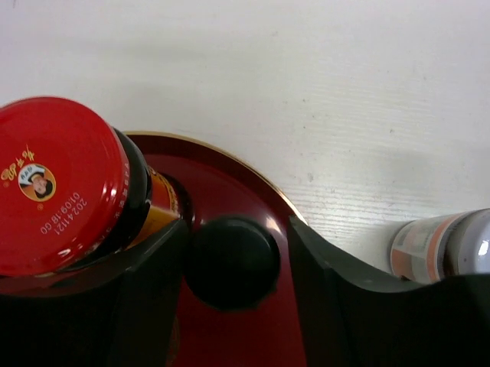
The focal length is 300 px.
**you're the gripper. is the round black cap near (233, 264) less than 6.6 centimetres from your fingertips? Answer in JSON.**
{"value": true}

